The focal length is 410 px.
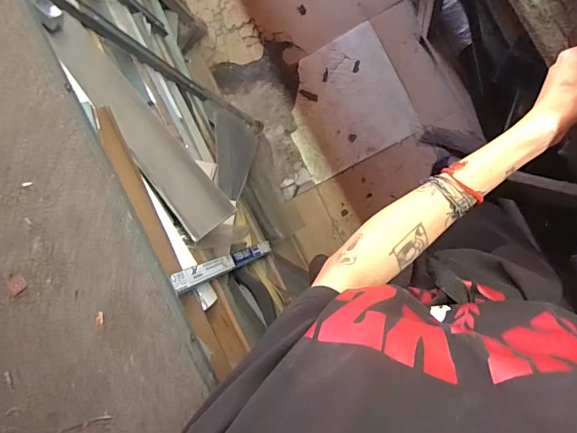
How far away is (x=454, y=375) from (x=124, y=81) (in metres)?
0.605

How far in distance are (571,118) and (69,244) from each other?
19.37 inches

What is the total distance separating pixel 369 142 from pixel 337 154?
109 mm

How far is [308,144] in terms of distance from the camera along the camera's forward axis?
1.374m

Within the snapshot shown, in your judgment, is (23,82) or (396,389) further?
(23,82)

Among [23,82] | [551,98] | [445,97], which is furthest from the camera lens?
[445,97]

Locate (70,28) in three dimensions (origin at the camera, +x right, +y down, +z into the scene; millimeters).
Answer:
(-310, -268, 604)

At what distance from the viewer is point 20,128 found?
1.409 feet

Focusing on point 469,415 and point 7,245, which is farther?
point 7,245

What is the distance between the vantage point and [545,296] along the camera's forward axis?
41.5 centimetres

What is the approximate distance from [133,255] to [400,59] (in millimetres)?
1155

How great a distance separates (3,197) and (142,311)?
18.7 centimetres

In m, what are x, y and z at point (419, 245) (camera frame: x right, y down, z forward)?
(0.123, 0.027, 0.380)

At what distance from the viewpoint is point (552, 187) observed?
0.699 metres

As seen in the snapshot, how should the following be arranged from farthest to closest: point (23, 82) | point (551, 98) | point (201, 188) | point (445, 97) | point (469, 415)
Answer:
1. point (445, 97)
2. point (201, 188)
3. point (23, 82)
4. point (551, 98)
5. point (469, 415)

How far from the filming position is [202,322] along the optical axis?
0.562 m

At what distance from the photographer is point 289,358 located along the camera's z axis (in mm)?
268

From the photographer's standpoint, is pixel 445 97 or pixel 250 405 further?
pixel 445 97

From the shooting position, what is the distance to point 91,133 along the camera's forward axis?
419 millimetres

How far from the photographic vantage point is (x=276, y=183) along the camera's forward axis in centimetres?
127.9

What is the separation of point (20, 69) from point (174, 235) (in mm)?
268

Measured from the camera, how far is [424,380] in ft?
0.798

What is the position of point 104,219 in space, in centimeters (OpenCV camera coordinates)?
(-18.0, 0.3, 41.1)
